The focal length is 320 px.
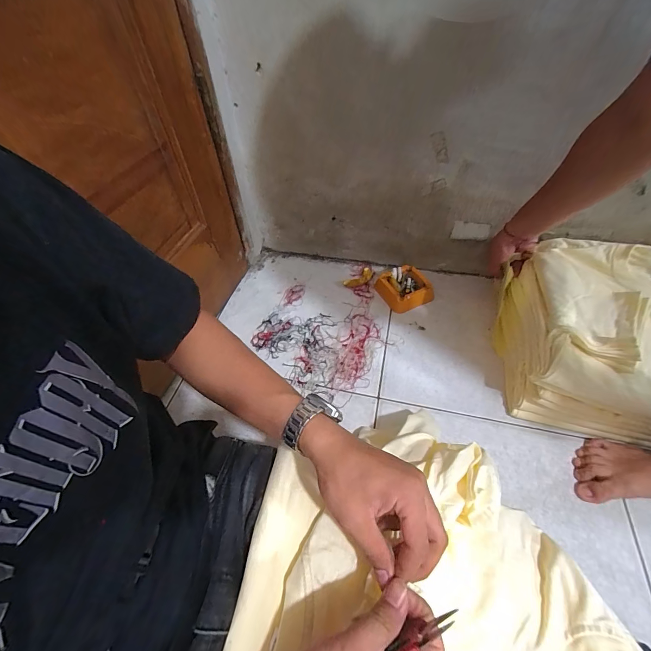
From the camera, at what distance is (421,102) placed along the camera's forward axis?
53.9 cm

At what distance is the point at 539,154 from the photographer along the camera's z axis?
22.42 inches

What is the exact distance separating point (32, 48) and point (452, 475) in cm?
61.0

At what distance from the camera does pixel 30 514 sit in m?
0.203

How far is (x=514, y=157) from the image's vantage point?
585 millimetres

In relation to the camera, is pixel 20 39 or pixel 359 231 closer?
pixel 20 39

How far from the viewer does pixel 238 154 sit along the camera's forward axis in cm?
68.7

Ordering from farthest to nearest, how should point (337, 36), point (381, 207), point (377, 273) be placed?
1. point (377, 273)
2. point (381, 207)
3. point (337, 36)

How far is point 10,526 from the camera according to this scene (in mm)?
193

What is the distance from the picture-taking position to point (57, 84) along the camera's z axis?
0.349 meters

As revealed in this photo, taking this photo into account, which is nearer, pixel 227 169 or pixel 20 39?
pixel 20 39

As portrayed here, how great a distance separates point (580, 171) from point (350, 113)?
0.378 meters

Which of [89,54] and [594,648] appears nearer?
[594,648]

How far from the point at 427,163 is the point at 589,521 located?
0.650m

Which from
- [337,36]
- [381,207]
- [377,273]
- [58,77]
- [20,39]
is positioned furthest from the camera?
[377,273]

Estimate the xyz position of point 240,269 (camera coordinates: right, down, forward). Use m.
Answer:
(-0.212, -0.140, 0.807)

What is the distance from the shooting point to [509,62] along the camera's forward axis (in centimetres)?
46.8

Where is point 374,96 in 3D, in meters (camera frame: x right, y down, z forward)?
(0.084, -0.389, 0.551)

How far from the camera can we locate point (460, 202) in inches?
26.43

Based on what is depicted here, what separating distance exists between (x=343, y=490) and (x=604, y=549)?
461 mm

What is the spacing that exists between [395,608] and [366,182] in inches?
26.97

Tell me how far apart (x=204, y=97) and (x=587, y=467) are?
2.829ft

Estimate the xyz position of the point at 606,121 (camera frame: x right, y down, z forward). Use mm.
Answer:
(347, -252, 400)
